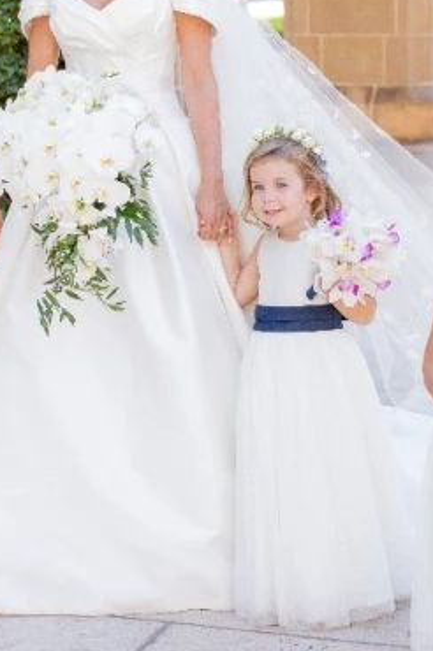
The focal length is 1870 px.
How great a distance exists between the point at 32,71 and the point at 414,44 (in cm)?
876

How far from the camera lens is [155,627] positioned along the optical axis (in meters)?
4.33

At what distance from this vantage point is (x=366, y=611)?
4351mm

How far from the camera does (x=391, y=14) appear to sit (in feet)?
42.7

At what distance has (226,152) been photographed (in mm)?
4826

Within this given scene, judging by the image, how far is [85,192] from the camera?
4.14 m

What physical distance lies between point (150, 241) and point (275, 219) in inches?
12.6

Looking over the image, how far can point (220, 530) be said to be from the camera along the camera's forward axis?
14.6 feet

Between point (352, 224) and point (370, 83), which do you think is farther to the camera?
point (370, 83)

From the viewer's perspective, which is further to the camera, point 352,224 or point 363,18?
point 363,18

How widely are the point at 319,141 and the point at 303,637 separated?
1.29m

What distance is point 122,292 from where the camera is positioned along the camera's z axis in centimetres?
449

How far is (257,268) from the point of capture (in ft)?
14.6

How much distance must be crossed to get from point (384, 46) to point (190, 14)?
28.7ft

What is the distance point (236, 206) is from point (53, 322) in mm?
577

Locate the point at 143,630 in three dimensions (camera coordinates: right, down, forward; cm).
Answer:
(-17, 69, 431)

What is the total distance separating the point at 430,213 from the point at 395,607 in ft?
6.23

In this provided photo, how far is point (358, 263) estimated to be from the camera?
4.13m

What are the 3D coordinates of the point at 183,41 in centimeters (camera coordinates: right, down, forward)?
(-8, -70, 456)

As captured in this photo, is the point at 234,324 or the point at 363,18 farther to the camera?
the point at 363,18

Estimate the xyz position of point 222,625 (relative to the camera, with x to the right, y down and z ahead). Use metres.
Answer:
(0.01, 0.69, 4.35)
